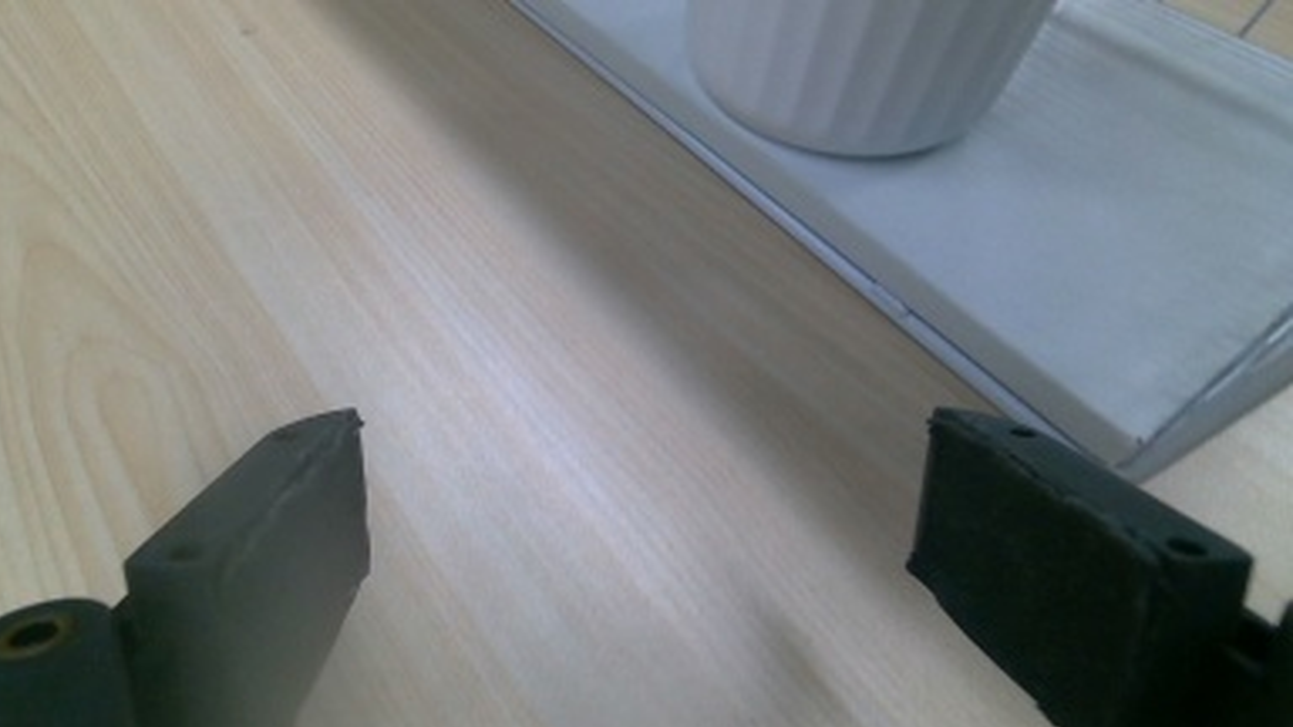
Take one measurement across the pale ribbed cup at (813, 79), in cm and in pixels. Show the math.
Real span ≈ 7.0 cm
Endpoints: (698, 79), (1008, 79)
Span in the image = 1008 - 698 = 310 px
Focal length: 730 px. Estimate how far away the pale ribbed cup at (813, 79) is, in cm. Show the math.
Depth = focal length * real span / span in the image = 730 * 7.0 / 310 = 16.5 cm
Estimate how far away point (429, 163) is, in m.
0.198
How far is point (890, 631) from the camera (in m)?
0.131
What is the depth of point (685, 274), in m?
0.177
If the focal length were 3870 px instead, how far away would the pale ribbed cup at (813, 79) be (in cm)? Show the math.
Depth = focal length * real span / span in the image = 3870 * 7.0 / 310 = 87.4 cm
